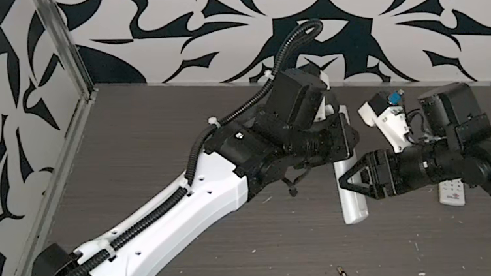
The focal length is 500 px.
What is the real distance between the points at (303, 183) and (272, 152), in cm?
14.3
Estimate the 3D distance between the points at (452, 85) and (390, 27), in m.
0.59
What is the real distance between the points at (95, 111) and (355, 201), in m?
0.77
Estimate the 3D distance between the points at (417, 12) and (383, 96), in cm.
50.2
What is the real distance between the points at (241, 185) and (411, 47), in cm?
79.4
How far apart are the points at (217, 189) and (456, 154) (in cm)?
30.3
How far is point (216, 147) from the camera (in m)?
0.56
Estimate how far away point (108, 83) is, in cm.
127.3
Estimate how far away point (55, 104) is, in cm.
112.4
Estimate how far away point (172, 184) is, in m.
0.52
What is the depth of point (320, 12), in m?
1.12
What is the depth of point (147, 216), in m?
0.47
